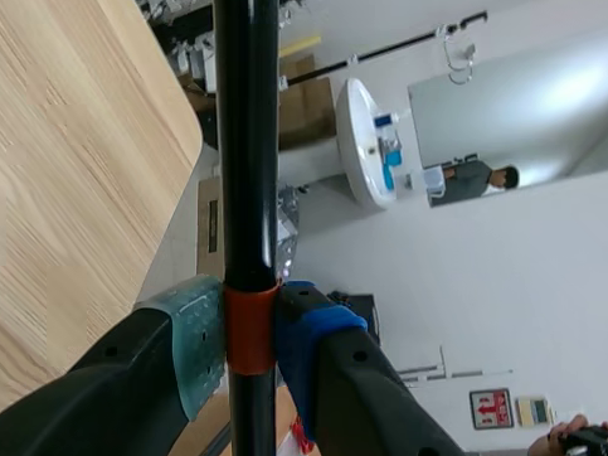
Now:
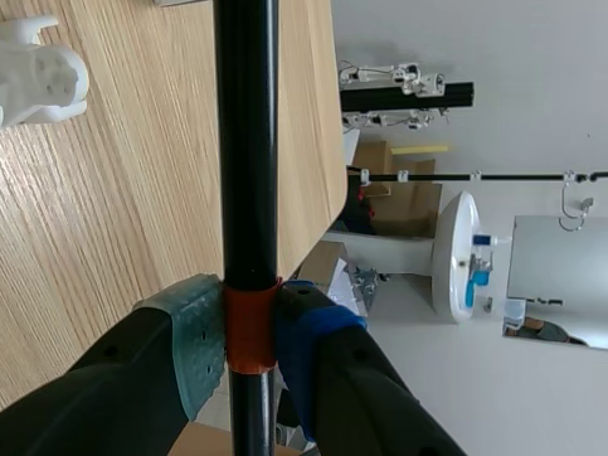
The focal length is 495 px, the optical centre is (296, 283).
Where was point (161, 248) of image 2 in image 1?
out of view
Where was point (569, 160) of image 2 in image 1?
[441, 12]
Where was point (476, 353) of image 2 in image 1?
[412, 231]
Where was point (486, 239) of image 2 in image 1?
[387, 119]
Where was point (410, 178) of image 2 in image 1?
[291, 82]
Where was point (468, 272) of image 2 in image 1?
[380, 157]
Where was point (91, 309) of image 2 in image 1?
out of view
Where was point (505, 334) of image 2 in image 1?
[432, 205]
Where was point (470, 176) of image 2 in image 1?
[347, 62]
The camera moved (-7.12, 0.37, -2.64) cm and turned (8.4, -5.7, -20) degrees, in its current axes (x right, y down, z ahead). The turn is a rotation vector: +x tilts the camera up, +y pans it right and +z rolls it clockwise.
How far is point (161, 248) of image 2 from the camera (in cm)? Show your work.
In image 1: out of view, so can't triangulate
Depth by eye: about 35.2 cm
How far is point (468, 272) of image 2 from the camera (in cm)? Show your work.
In image 1: (380, 157)
Lens distortion: small
Without the rotation = (380, 157) rotated by (-8.4, 5.7, 20) degrees = (454, 273)
Shift in x = 454 - 468 = -14 px
Pixels from centre = 454 - 296 = 158 px
Depth = (focal length * move right - pixels from centre * move ahead) / shift = (495 * (-7.12) - 158 * (-2.64)) / (-14) = (-3524.4 - (-417.12)) / (-14) = -3107.28 / (-14) = 221.9 cm
